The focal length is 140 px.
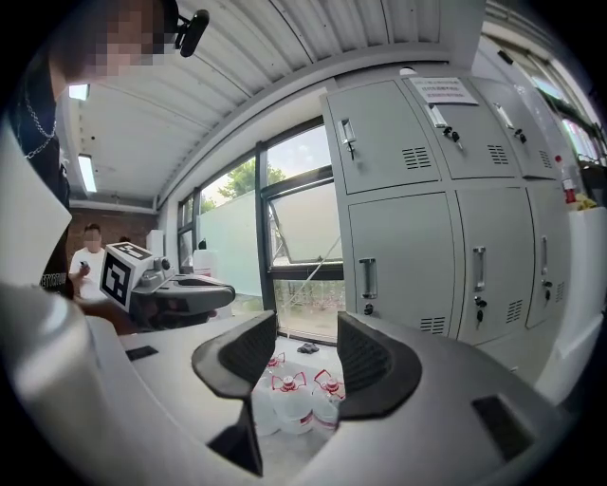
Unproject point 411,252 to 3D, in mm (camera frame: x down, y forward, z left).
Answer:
(27, 307, -258)

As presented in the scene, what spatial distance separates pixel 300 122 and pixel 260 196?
91.4 cm

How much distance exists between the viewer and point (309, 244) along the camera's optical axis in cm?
133.2

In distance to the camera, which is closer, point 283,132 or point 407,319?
point 407,319

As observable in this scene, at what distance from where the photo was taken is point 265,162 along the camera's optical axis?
149.6 centimetres

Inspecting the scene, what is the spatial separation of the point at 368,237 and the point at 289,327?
1455mm

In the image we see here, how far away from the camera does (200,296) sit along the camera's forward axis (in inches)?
6.01

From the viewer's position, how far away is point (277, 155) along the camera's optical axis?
4.880 feet

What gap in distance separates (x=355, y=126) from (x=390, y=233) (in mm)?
346

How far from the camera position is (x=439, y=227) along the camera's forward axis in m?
0.28

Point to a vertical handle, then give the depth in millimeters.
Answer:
(369, 278), 353 millimeters

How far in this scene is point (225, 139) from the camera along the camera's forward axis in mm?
1387

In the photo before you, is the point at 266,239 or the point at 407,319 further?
the point at 266,239

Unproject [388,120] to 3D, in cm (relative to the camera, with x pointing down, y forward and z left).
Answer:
(-36.9, 32.0, -24.9)

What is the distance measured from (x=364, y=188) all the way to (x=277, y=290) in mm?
1368

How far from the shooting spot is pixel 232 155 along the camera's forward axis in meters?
1.62

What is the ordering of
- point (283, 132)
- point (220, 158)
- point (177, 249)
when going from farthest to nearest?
1. point (177, 249)
2. point (220, 158)
3. point (283, 132)

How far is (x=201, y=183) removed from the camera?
213.4cm
